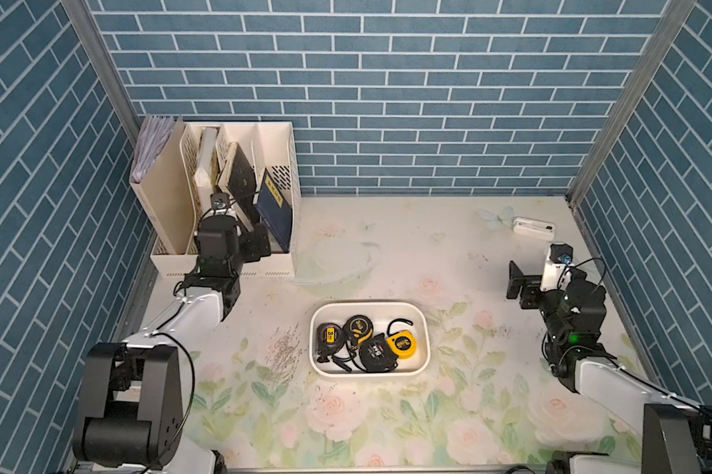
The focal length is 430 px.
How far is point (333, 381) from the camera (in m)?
0.895
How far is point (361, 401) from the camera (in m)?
0.873
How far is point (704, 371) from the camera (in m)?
0.821
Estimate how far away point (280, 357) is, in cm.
92.7
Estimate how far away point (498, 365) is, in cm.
91.5
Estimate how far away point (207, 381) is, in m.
0.896
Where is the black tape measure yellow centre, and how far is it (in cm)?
(358, 329), 93.3 cm
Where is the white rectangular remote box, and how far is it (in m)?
(546, 231), 1.141 m
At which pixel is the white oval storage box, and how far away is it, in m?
(347, 338), 0.925 m
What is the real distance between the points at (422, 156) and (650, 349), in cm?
70.4
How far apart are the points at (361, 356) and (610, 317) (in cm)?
59.7
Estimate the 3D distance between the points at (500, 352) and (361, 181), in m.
0.590
